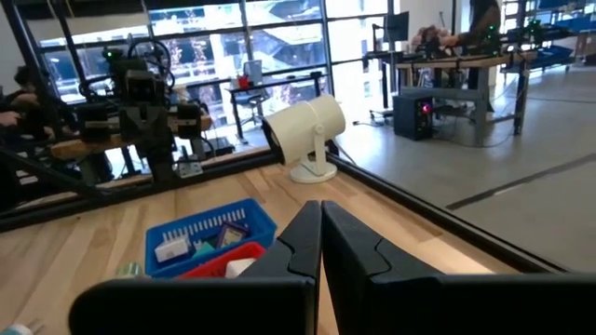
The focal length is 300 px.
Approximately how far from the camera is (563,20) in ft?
11.61

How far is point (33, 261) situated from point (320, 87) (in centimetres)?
434.5

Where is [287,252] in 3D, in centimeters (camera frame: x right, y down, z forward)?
(-0.2, 2.0, 6.8)

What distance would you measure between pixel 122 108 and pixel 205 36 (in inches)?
153.69

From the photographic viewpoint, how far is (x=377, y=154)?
3.15m

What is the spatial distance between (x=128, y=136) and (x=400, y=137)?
11.286ft

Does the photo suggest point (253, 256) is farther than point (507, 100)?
No

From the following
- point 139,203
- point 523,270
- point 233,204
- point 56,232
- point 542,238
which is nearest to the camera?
point 523,270

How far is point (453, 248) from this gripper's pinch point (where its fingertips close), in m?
0.34

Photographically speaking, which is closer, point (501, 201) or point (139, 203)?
point (139, 203)

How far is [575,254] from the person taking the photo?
1490 mm

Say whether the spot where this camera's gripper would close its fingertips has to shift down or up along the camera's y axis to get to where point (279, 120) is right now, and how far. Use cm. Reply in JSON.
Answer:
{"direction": "up", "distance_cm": 10.4}

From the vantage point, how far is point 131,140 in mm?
496

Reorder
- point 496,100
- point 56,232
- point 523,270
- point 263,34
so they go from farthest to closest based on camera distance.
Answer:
point 263,34
point 496,100
point 56,232
point 523,270

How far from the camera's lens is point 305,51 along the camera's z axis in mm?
4437

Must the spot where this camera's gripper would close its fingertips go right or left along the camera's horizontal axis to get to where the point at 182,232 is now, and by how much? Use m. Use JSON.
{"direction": "left", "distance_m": 0.170}

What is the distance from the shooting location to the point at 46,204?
65.6cm

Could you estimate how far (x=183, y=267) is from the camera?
326 millimetres

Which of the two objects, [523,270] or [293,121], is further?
[293,121]

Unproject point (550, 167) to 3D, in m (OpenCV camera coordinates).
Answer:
(2.007, 0.019, 2.367)

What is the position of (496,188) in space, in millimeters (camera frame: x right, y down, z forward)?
(1455, 172, 2183)

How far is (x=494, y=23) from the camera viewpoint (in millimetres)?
2946

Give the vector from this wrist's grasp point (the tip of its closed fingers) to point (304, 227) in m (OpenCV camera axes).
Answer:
(-0.008, -0.002, -0.027)

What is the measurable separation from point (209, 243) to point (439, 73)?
3.73m

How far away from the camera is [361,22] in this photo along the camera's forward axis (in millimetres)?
4551

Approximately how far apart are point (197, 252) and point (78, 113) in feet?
0.99

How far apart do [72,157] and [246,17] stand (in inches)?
128.04
